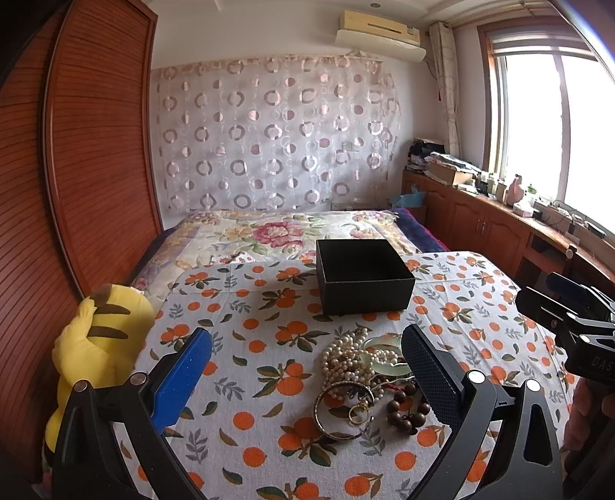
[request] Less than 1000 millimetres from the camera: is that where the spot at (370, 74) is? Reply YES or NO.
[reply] NO
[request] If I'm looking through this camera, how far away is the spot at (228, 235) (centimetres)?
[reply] 120.7 centimetres
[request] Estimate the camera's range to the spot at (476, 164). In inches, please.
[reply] 61.9 inches
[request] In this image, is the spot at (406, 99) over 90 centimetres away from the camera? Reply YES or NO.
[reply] YES
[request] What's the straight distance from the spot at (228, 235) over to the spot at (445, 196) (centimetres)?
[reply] 161.8 centimetres
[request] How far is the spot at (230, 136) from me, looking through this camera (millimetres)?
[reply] 1791 millimetres
